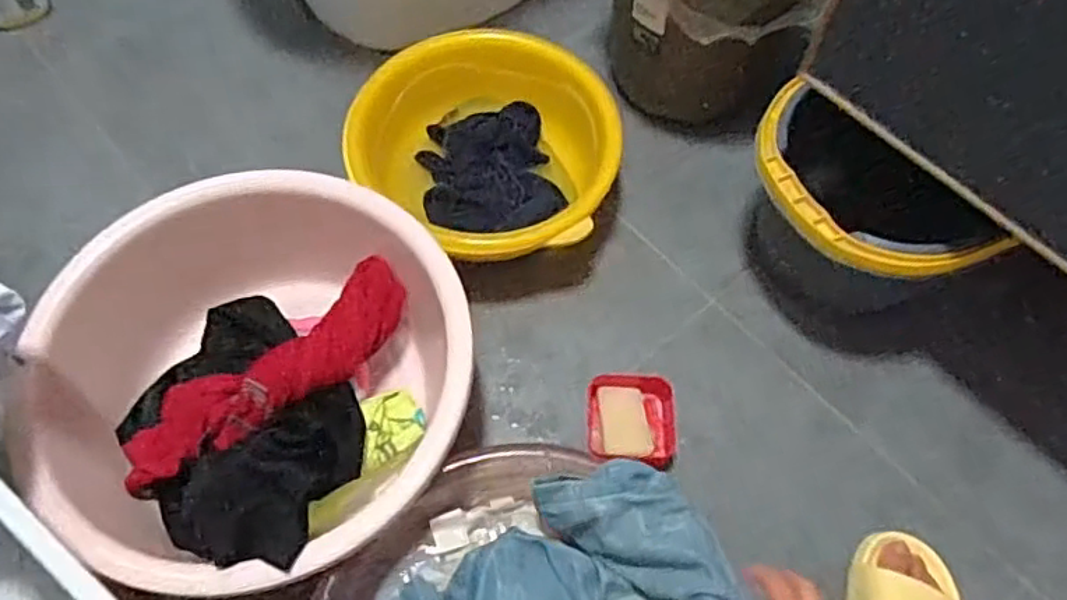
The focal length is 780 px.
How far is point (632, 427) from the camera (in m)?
0.789
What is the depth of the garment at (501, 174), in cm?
94.9
